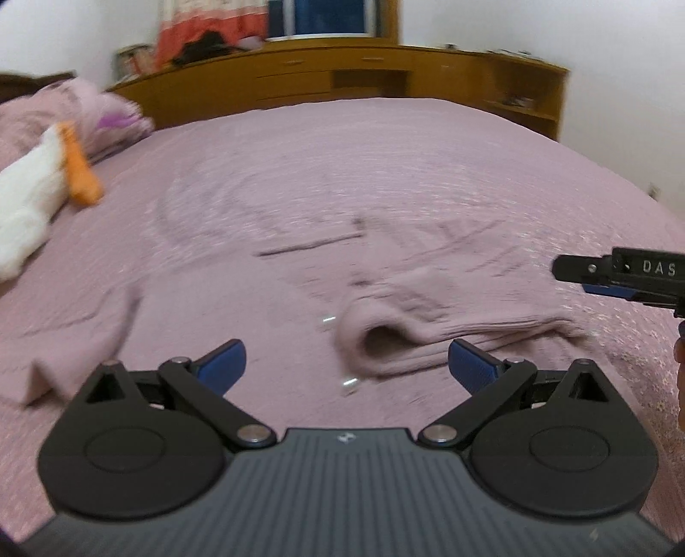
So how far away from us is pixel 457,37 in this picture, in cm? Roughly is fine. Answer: 222 centimetres
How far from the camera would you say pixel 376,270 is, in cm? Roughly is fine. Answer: 32 centimetres
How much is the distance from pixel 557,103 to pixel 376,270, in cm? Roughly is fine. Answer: 215 centimetres
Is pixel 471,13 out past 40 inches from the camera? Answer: Yes
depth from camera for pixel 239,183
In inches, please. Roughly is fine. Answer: 22 inches
